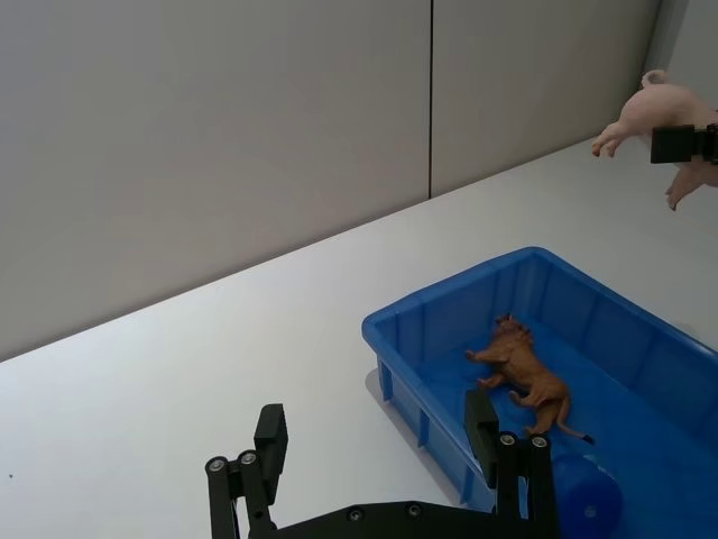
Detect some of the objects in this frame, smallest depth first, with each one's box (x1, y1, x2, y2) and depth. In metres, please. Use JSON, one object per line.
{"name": "blue round object", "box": [552, 455, 623, 539], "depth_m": 0.240}
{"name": "blue plastic bin", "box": [362, 247, 718, 539], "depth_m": 0.322}
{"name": "brown lion figurine", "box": [466, 314, 593, 444], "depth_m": 0.333}

